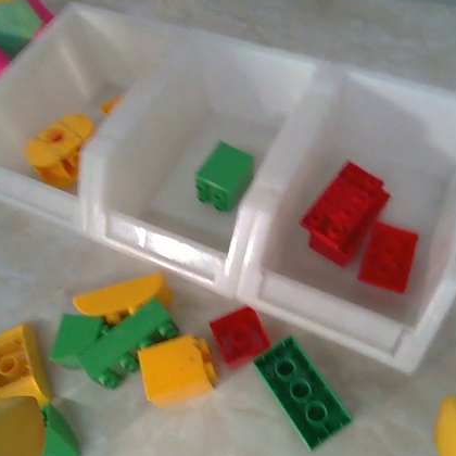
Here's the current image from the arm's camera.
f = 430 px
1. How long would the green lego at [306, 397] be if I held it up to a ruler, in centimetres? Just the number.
6.3
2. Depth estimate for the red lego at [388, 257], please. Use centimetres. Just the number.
29.5
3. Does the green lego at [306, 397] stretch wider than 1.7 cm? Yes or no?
yes
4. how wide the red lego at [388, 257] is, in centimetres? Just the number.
3.2
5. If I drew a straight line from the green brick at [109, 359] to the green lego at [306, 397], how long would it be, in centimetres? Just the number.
12.6
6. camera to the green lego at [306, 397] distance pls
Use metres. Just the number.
0.259
